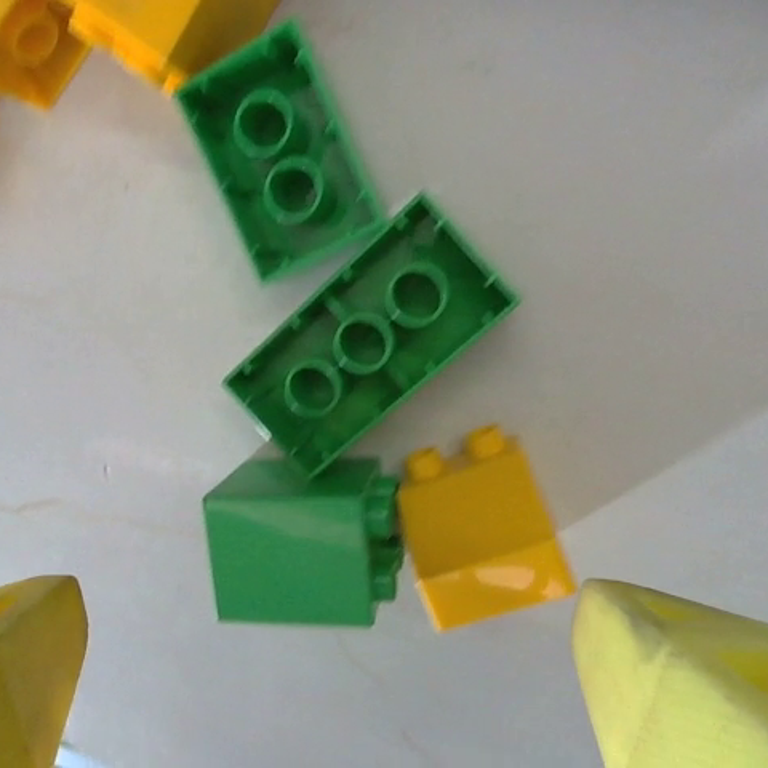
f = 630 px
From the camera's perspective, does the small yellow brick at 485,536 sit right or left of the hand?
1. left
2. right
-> 2.
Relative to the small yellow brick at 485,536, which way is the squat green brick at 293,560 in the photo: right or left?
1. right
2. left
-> 2.
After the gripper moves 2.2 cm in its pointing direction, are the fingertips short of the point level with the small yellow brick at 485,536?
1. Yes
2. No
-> 1.
